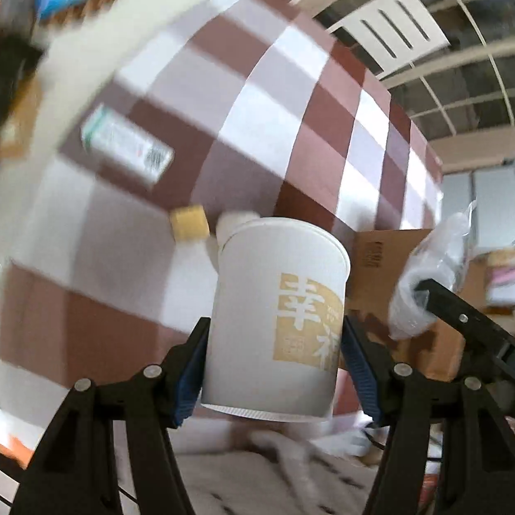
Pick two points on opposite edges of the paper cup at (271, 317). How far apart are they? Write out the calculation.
Actual size ≈ 5.3 cm
Edges: (212, 311), (342, 326)
Apparent size = √((342 − 212)² + (326 − 311)²) = 131 px
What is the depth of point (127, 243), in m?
0.223
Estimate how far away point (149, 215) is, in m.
0.237
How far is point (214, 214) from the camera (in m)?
0.278
